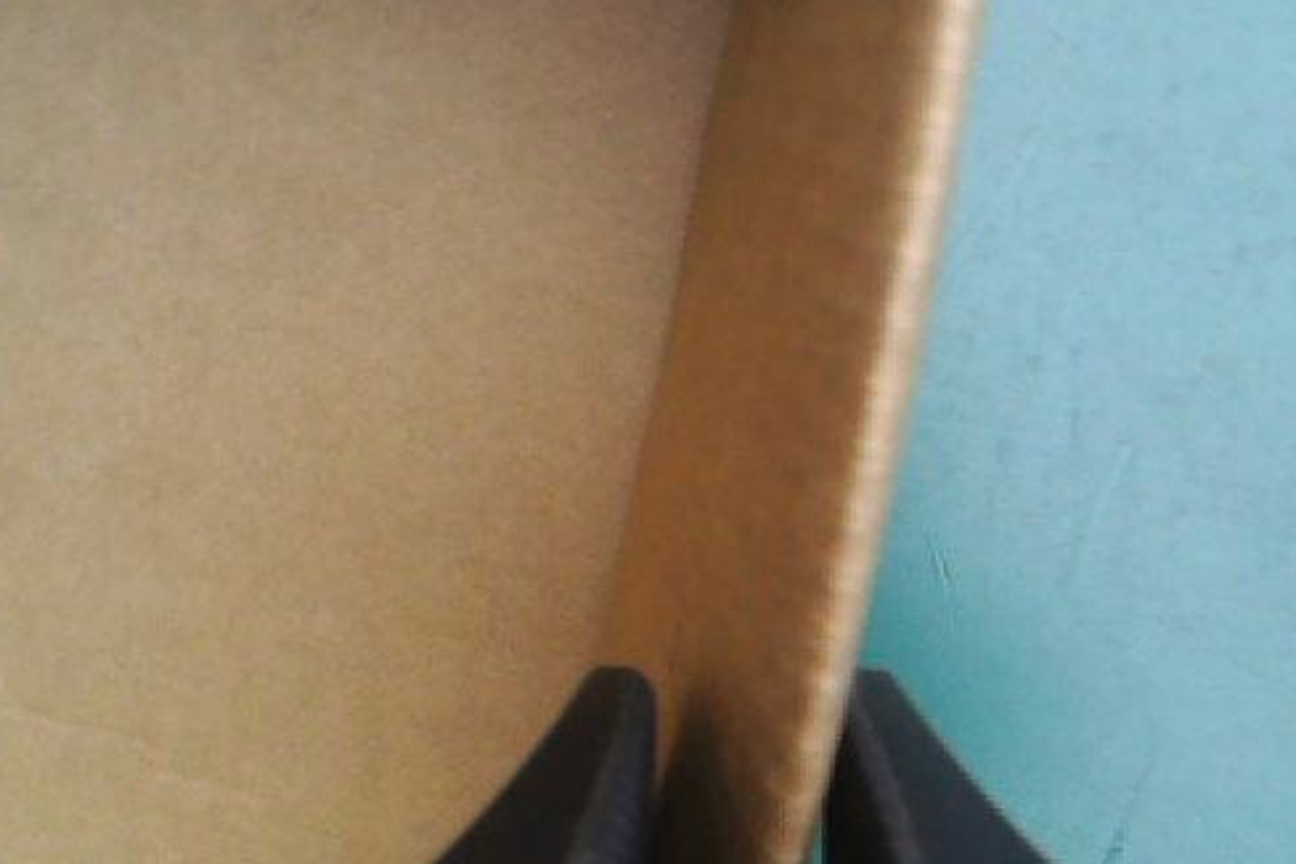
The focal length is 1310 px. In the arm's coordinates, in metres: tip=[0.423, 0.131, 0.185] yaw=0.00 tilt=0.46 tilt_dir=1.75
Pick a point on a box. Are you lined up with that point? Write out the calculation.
Box: pixel (406, 242)
Spot straight below the gripper: (740, 765)
Offset right in the picture: about -0.060 m
Offset up in the picture: about 0.067 m
Picture right, in the arm's axes = (cos(yaw), sin(yaw)) = (cos(0.00), sin(0.00)) = (1.000, 0.000)
Picture up, in the arm's axes = (-sin(yaw), cos(yaw)) = (0.000, 1.000)
Move = offset right * picture right + offset up * picture up = -0.060 * (1.000, 0.000) + 0.067 * (0.000, 1.000) = (-0.060, 0.067) m
Target = tip + move = (0.423, 0.131) + (-0.060, 0.067) = (0.363, 0.198) m
Distance to move = sqrt((-0.060)^2 + 0.067^2) = 0.090 m
Lined up (within 0.02 m)? 0.090 >= 0.02, so no
